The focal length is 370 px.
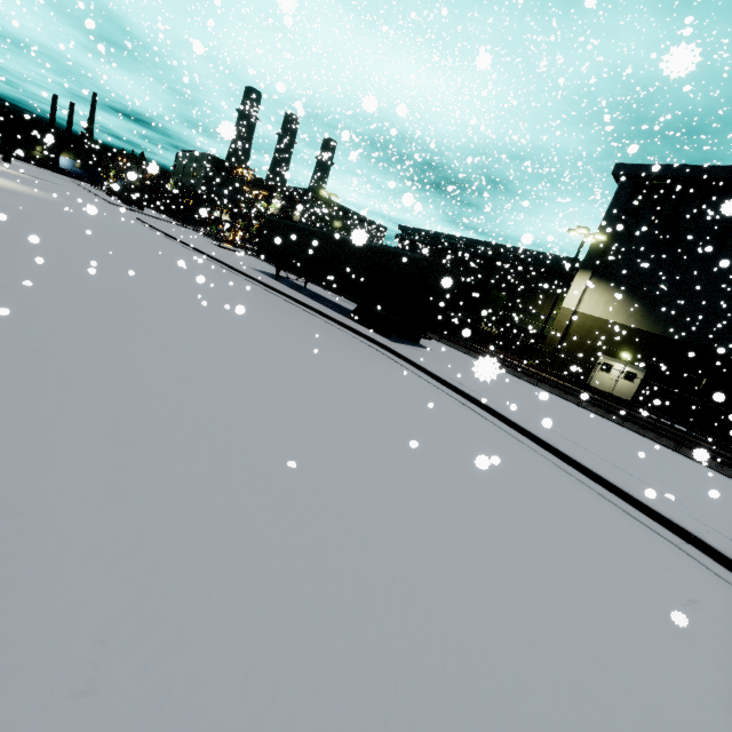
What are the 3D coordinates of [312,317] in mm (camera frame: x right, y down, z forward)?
(-2355, -2152, 16203)

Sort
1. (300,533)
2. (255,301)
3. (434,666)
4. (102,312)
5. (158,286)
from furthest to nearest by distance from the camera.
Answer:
1. (255,301)
2. (158,286)
3. (102,312)
4. (300,533)
5. (434,666)

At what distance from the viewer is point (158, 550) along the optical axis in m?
2.86

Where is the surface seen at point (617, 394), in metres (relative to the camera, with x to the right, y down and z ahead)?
(18.36, 2.05, 26.77)

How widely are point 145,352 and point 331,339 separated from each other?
7129mm

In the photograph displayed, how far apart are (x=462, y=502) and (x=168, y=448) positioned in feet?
12.6

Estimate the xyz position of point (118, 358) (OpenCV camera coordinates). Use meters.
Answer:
(-3.97, -0.12, 5.86)

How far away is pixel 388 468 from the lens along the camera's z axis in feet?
17.6

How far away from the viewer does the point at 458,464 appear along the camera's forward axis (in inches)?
249

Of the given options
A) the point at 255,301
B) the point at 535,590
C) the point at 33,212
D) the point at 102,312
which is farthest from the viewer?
the point at 33,212

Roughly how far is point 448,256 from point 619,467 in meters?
8.42

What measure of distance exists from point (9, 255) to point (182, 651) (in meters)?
11.8

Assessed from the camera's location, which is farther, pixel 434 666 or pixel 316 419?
pixel 316 419

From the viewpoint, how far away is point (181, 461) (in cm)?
396

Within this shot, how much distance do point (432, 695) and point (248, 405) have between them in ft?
14.3

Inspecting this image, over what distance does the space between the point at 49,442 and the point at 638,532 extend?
8380mm

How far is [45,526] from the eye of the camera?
8.98ft

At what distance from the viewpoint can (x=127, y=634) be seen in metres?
2.25

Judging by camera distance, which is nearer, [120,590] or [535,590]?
[120,590]

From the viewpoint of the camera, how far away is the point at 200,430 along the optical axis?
4.65 meters

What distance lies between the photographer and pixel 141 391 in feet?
16.7

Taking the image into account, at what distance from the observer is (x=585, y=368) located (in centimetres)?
2828

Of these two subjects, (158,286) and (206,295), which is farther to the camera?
(206,295)
